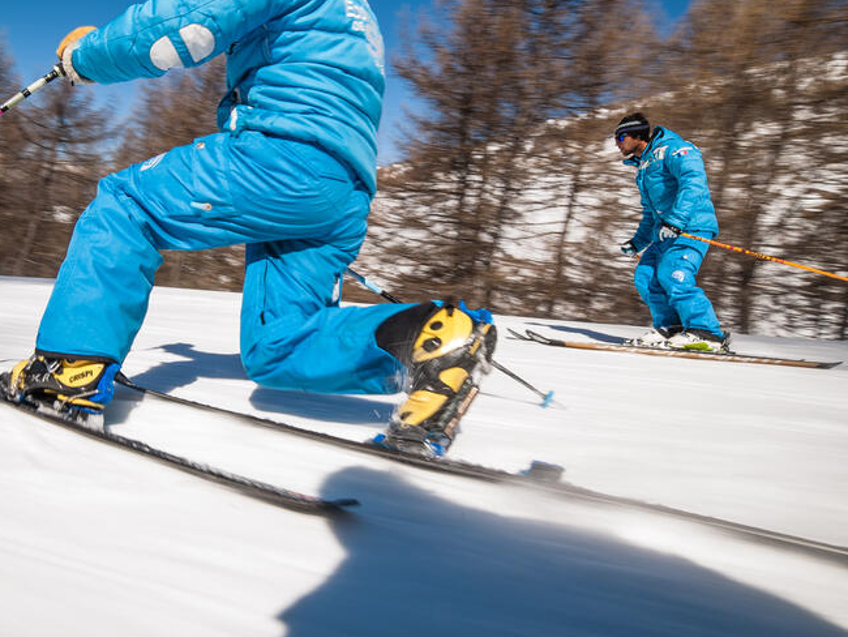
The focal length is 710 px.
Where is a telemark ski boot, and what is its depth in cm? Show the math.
Position in the image: (441, 376)
Edge pixels: (412, 452), (466, 307)
Span in pixels = sqrt((466 - 412)**2 + (452 - 307)**2) = 155 px
True span ~ 30.4 cm
Distance = focal length * true span / span in pixels = 710 * 30.4 / 155 = 139.3 cm
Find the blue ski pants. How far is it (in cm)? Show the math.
Position in the image: (228, 212)
Edge pixels: (71, 235), (407, 304)
Span in pixels = sqrt((407 - 71)**2 + (304 - 235)**2) = 343 px
True span ~ 71.9 cm
Distance = focal length * true span / span in pixels = 710 * 71.9 / 343 = 148.8 cm
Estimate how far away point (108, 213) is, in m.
1.481
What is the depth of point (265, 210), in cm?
147.9
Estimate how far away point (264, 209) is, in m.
1.477
